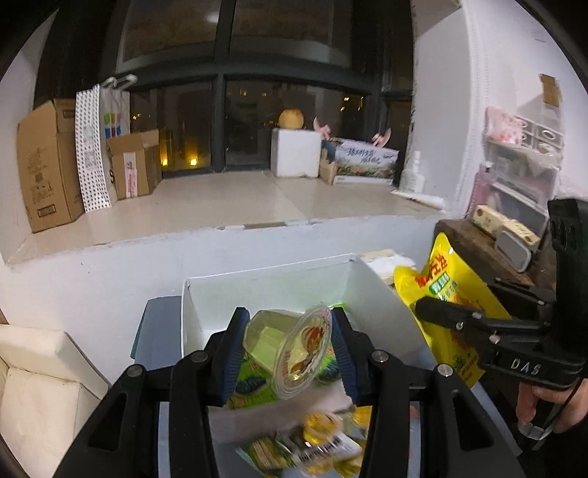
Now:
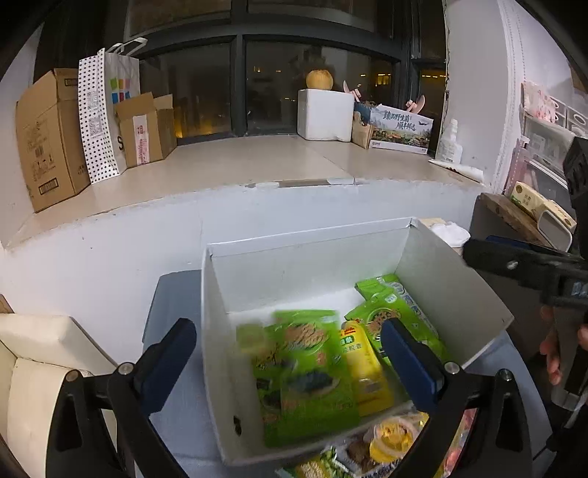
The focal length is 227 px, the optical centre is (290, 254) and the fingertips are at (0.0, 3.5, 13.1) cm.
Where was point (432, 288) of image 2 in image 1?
[370, 311]
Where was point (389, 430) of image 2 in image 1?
[316, 419]
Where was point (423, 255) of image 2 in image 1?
[362, 284]
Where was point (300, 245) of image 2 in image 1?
[259, 278]
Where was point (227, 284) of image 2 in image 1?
[202, 307]
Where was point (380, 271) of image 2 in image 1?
[328, 297]
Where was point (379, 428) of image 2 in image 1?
[308, 418]
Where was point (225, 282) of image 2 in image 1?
[201, 306]
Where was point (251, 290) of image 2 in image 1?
[220, 312]
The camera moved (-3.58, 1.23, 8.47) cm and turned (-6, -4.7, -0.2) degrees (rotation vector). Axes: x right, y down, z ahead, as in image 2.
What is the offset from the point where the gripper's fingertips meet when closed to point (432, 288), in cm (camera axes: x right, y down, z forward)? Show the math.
Match in image 1: (370, 311)
Lens distortion: too large to triangulate
Depth ≈ 27.2 cm
Right of the camera ≈ 20.2 cm
Down from the camera ≈ 4.8 cm
From the fingertips = (right, down, depth) - fingertips = (20.2, 4.8, 27.2) - (0.0, 3.5, 13.1) = (20.2, 1.3, 14.1) cm
Between the fingers? no
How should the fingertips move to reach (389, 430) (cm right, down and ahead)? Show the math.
Match in image 1: (316, 419)
Lens distortion: too large to triangulate
Depth ≈ 14.8 cm
Right of the camera ≈ 9.3 cm
Down from the camera ≈ 16.4 cm
From the fingertips = (right, down, depth) - fingertips = (9.3, 16.4, 14.8) - (0.0, 3.5, 13.1) = (9.3, 12.9, 1.7) cm
Between the fingers? no
